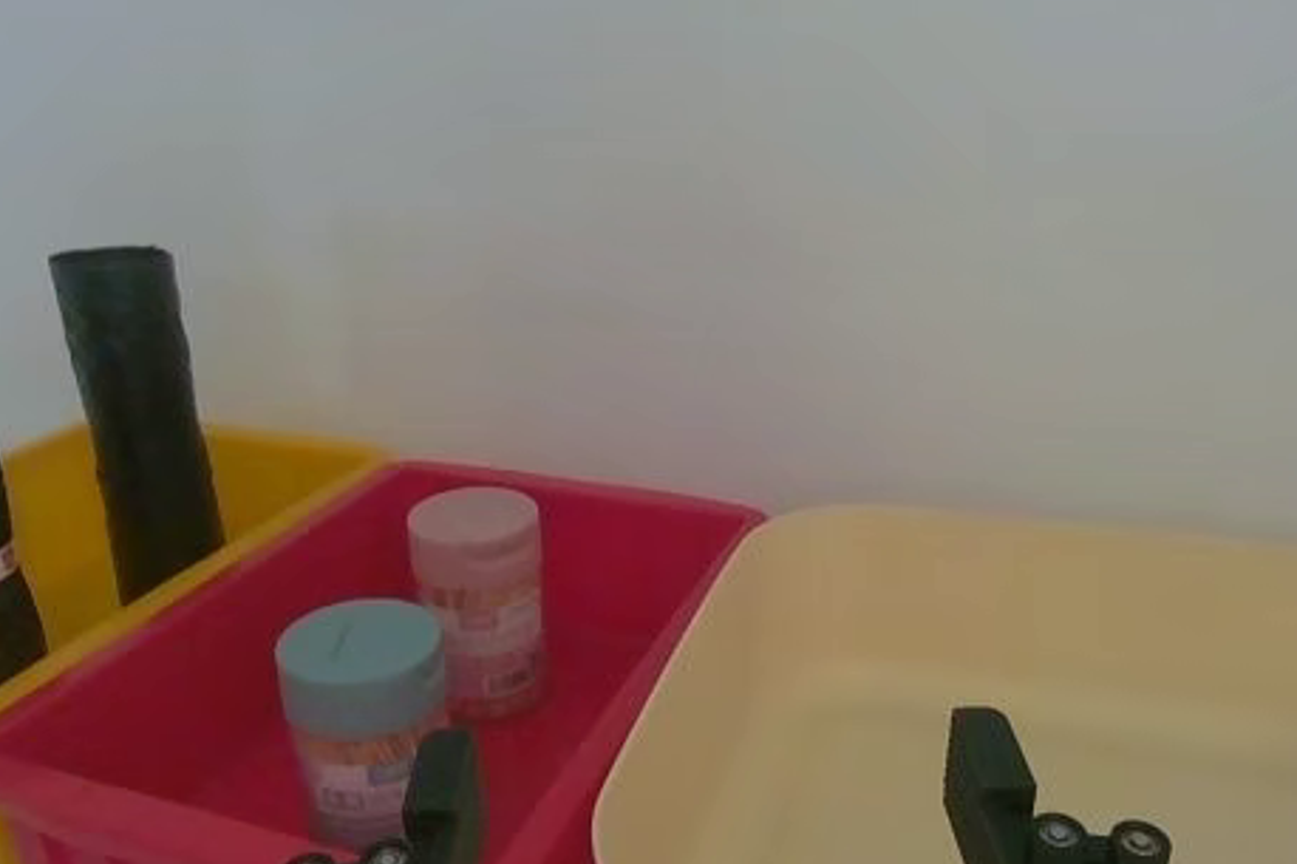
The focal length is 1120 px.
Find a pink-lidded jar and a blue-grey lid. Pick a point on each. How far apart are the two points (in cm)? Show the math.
Pink-lidded jar: pixel (474, 536), depth ~ 40.1 cm
Blue-grey lid: pixel (361, 664), depth ~ 32.3 cm
Gap in the image plane ~ 4.0 cm
Depth gap = 40.1 - 32.3 = 7.8 cm
Straight-line distance = sqrt(gap in the image plane**2 + depth gap**2) = sqrt(4.0**2 + 7.8**2) = 8.8 cm
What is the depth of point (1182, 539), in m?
0.409
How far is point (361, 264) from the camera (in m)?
0.540
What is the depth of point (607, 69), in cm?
45.8
